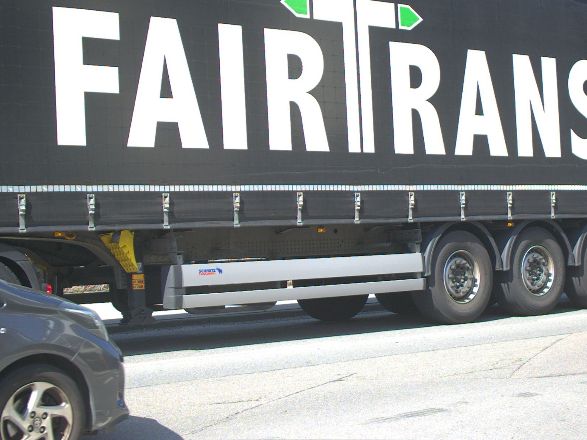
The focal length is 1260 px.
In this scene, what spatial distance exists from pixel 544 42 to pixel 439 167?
2.28 m

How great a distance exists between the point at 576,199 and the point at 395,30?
3.42 metres

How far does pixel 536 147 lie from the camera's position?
14.7 metres

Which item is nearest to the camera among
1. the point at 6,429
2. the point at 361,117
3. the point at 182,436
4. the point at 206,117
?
the point at 6,429

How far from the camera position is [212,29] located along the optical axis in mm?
11675

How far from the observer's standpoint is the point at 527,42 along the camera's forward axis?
1450 centimetres

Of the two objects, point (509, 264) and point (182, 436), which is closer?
point (182, 436)

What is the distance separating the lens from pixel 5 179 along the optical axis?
10297 millimetres

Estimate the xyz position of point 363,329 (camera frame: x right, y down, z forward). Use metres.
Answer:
(0.77, 1.21, 13.94)

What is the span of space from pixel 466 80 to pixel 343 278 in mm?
2842

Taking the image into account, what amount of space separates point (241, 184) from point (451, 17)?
11.3ft

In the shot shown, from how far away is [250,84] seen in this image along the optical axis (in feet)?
39.5

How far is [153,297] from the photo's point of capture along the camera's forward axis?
1309 centimetres

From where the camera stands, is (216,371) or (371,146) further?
(371,146)

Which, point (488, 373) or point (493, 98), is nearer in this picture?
point (488, 373)

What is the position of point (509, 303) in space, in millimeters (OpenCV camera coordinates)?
(2527, 968, 14728)

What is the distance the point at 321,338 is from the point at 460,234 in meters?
2.06

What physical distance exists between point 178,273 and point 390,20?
348 cm

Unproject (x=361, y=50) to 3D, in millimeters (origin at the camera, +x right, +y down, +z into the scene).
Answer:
(707, -1745, 13020)

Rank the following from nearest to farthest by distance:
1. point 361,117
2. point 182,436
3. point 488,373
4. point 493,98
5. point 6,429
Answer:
1. point 6,429
2. point 182,436
3. point 488,373
4. point 361,117
5. point 493,98

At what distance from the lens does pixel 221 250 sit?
1250 cm

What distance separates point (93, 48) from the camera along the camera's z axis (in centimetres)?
1107

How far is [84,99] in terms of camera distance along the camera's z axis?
431 inches
